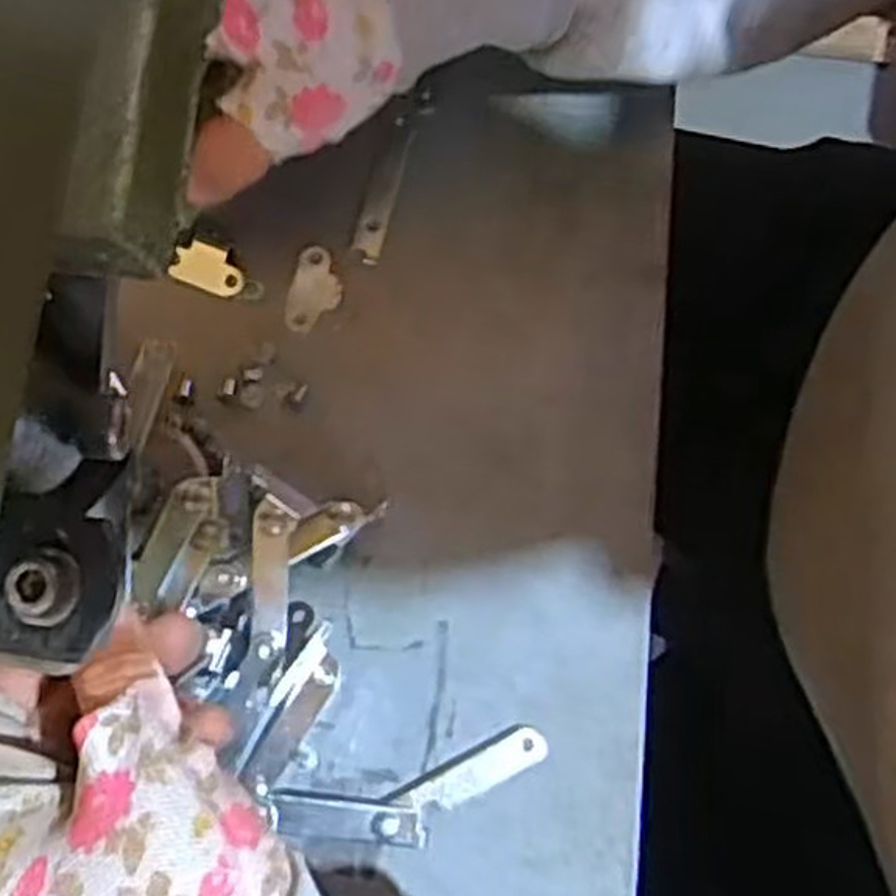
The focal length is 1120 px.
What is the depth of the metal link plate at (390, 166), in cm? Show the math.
Opposite edges: (419, 90), (359, 262)
Actual span ≈ 6.1 cm
Apparent span = sqrt((419 - 359)^2 + (262 - 90)^2) = 182 px
Depth = focal length * actual span / apparent span = 1120 * 6.1 / 182 = 37.5 cm
